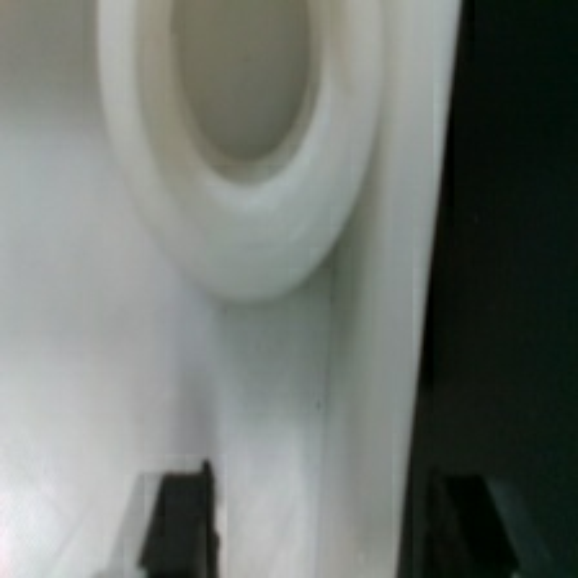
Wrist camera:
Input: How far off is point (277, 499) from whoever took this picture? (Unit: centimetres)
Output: 10.0
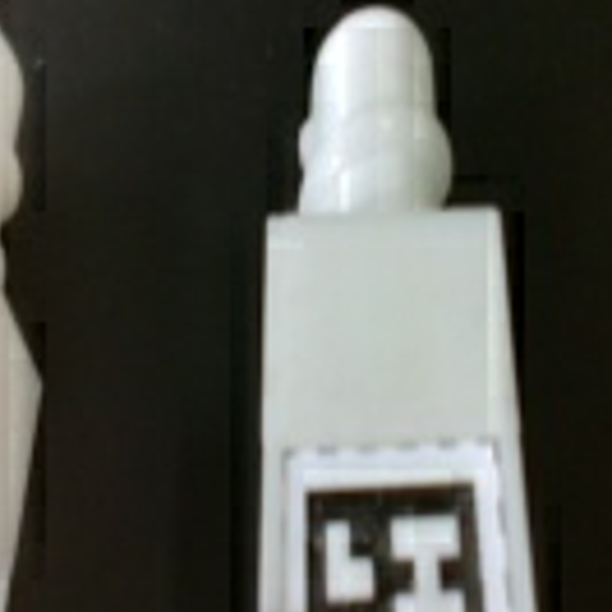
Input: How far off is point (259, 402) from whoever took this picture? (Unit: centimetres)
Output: 12.0
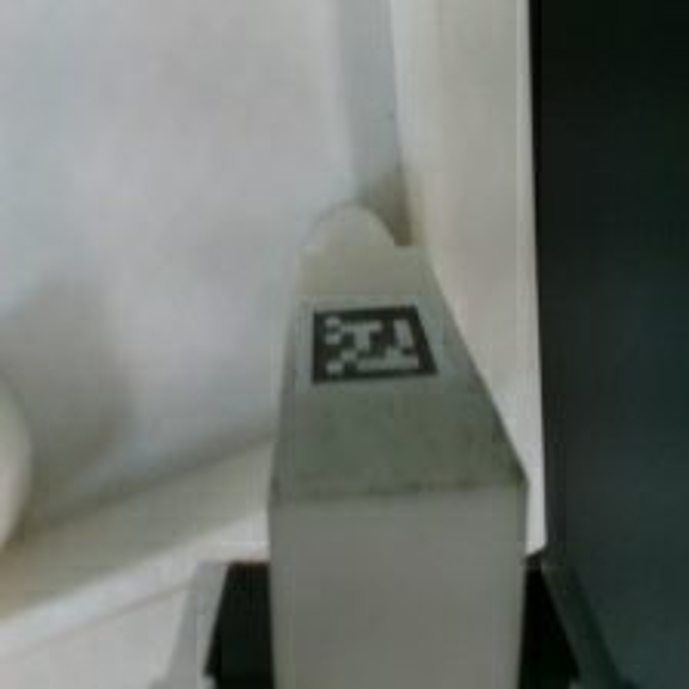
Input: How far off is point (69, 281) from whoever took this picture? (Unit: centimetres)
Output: 14.0
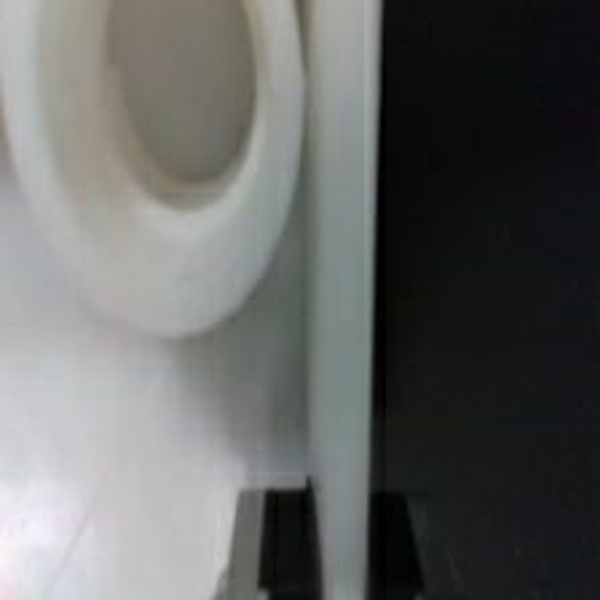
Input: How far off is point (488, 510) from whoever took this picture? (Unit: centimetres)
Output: 11.5
